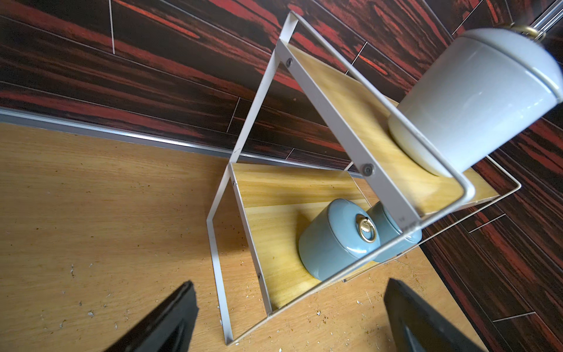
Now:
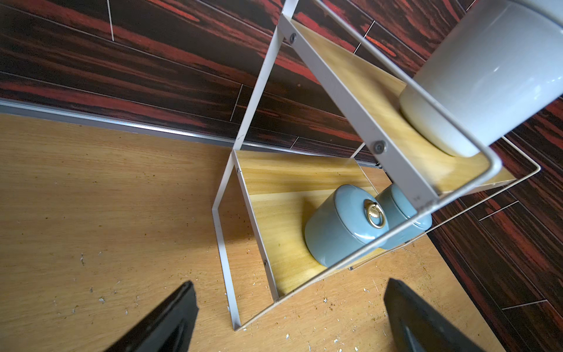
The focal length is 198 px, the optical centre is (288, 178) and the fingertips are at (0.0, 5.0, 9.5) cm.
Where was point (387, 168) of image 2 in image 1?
[375, 189]
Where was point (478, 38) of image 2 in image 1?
[457, 71]
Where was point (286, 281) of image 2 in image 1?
[279, 295]
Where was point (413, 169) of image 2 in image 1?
[398, 192]
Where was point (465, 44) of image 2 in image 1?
[446, 76]
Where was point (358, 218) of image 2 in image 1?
[350, 232]
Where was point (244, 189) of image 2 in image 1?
[240, 202]
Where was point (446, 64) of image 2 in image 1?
[431, 90]
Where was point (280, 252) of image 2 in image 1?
[274, 265]
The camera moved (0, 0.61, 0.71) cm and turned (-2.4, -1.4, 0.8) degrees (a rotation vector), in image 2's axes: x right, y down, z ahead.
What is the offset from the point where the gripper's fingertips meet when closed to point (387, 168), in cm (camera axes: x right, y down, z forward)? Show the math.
Match in image 1: (375, 189)
Lens distortion: small, but non-square pixels can throw off triangulation
Depth by eye ~ 11.3 cm
Right of the camera = (x - centre x) * depth / focal length = (387 - 288) * 11.3 / 198 = 5.7 cm
Down from the camera = (y - centre y) * depth / focal length = (168 - 178) * 11.3 / 198 = -0.6 cm
Offset = (right, down, depth) - fingertips = (5.7, -0.6, 11.3) - (0.0, 5.0, 9.5) = (5.7, -5.6, 1.8) cm
Between the fingers? no
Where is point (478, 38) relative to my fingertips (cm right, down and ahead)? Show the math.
Match in image 1: (457, 71)
Lens distortion: small
Corrected for the turn = (457, 71) rotated by (2.4, 1.4, -0.8) degrees = (468, 55)
Shift in y = 55 - 38 = 17 px
Pixels from centre = 55 - 178 = -123 px
Depth = (focal length * move down - pixels from centre * move ahead) / shift = (198 * 0.61 - (-123) * 0.71) / 17 = (120.78 - (-87.33)) / 17 = 208.11 / 17 = 12.2 cm
Right of the camera ~ 11.7 cm
Down from the camera ~ -8.1 cm
Offset = (right, down, depth) - fingertips = (11.7, -8.1, 12.2) - (0.0, 5.0, 9.5) = (11.7, -13.1, 2.7) cm
Between the fingers? no
